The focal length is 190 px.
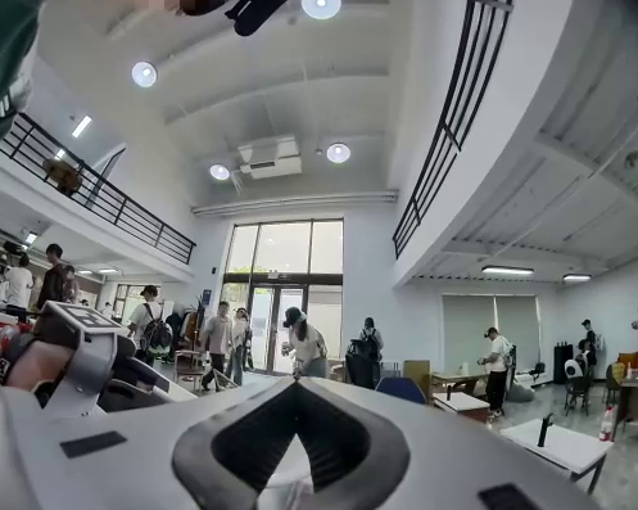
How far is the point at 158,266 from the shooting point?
13.015 ft

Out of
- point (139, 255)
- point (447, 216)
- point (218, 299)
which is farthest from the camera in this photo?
point (218, 299)

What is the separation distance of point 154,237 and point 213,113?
3414mm

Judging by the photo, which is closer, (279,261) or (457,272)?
(457,272)

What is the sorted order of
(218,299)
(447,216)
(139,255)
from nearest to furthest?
(447,216) → (139,255) → (218,299)

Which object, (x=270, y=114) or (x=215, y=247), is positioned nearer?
(x=270, y=114)

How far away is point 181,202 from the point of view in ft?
16.186

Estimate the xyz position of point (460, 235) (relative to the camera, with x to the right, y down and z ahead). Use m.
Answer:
(2.024, -0.322, 2.515)

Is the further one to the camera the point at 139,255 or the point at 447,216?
the point at 139,255

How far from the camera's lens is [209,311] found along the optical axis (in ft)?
14.775

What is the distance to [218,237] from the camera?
5434 mm

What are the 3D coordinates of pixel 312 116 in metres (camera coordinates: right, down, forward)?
(-0.091, -3.179, 4.043)

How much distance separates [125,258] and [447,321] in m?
7.936

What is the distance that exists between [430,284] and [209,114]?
6.563 metres

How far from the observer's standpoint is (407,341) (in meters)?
3.771

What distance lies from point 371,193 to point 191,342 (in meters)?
5.828

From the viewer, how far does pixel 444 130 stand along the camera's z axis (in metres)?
2.044

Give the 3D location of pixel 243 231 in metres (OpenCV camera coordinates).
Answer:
(-2.318, -0.750, 5.720)

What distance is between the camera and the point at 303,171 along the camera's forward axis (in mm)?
5485

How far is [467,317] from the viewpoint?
380.9cm

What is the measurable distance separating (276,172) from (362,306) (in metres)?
3.908

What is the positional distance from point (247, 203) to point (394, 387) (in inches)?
211.32

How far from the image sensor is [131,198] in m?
3.351
